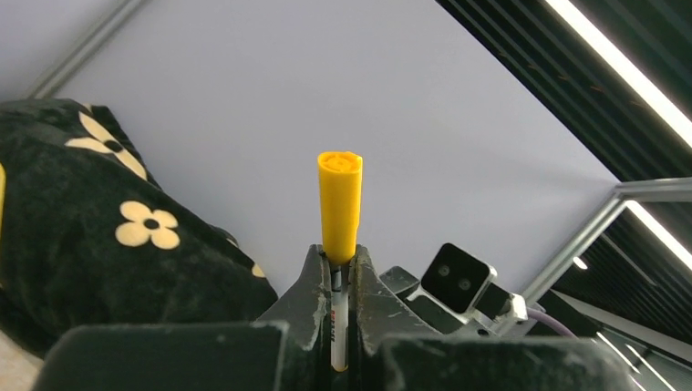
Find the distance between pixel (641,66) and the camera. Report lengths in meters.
1.98
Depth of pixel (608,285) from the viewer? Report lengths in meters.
3.95
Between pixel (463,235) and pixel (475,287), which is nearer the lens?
pixel (475,287)
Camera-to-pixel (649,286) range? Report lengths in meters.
3.50
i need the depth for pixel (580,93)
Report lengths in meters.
2.48
